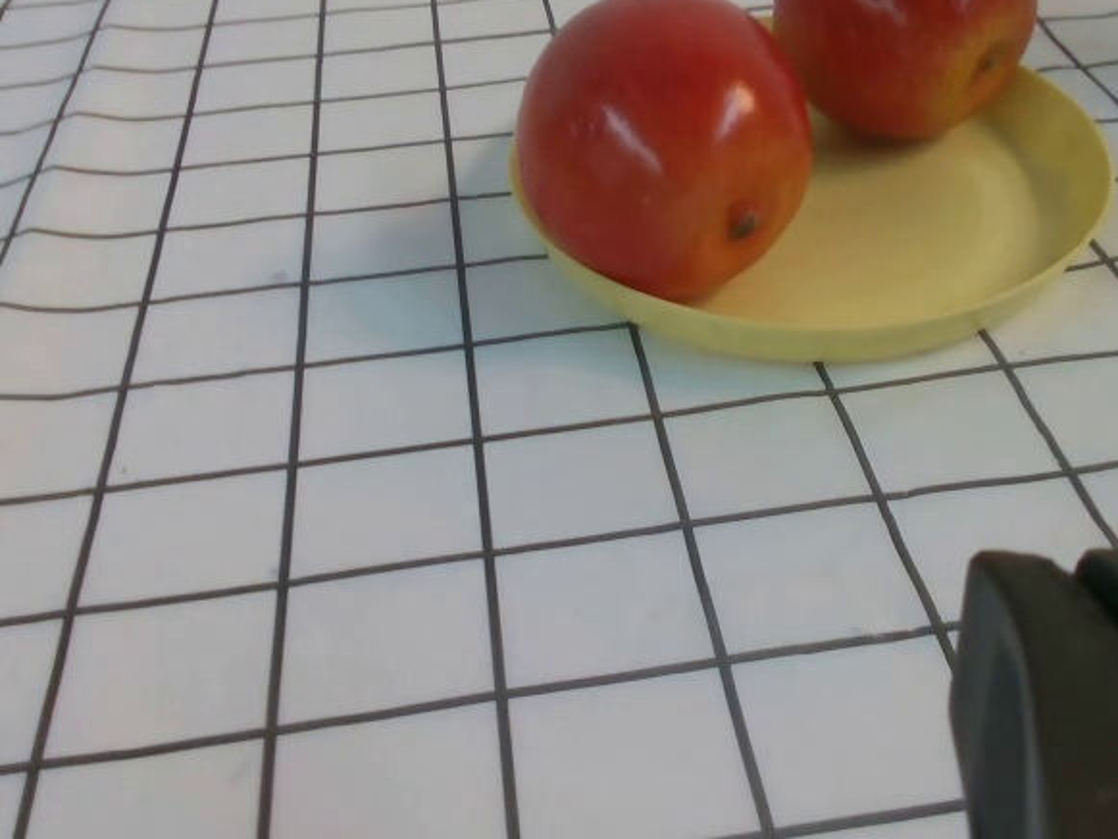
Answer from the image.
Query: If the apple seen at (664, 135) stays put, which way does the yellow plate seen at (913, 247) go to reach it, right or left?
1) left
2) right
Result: 1)
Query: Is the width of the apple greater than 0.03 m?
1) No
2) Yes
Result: 2)
